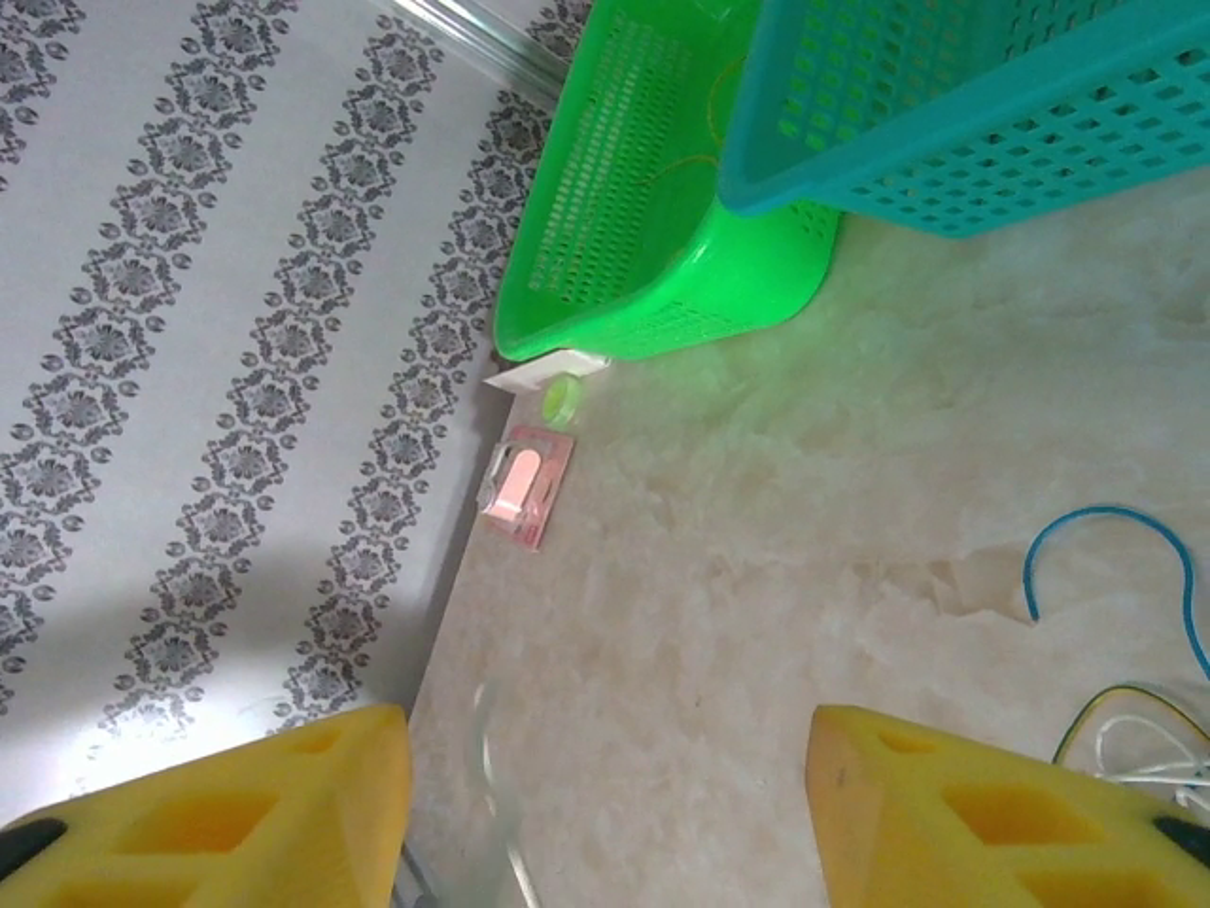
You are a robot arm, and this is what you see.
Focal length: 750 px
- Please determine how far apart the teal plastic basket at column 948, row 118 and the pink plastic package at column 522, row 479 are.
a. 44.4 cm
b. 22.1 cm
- a
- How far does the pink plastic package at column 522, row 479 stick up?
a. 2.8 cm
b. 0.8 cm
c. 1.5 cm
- a
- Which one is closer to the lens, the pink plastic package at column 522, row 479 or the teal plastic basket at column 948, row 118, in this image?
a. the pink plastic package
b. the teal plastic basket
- b
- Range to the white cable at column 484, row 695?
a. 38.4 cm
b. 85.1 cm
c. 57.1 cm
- c
